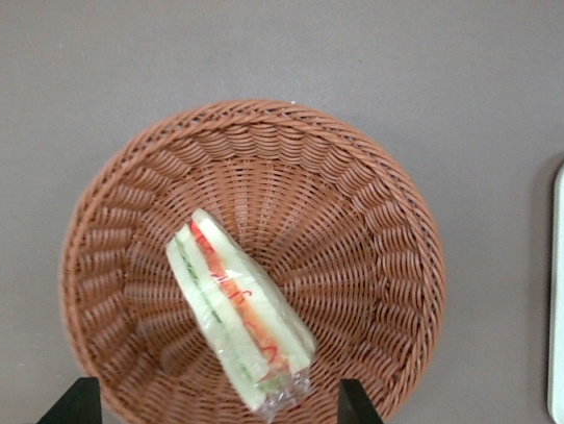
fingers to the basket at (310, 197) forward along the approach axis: 18.3 cm.
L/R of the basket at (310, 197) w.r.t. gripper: Right.
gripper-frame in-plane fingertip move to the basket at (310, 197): Right: 6.1 cm / up: 7.1 cm.
